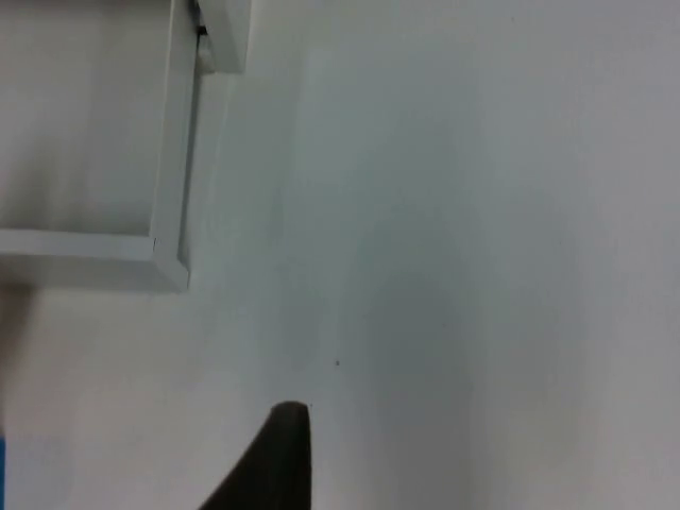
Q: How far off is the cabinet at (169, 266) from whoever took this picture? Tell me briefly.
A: 34.4 cm from the camera.
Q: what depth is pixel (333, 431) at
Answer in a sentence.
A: Pixel (333, 431) sits about 35.4 cm away.
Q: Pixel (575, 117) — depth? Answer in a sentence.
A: Pixel (575, 117) sits about 41.3 cm away.
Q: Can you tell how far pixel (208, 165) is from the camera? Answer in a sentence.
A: It's 40.3 cm away.
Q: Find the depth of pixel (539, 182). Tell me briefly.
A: Approximately 39.9 cm.
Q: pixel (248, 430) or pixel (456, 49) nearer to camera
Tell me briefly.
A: Pixel (248, 430).
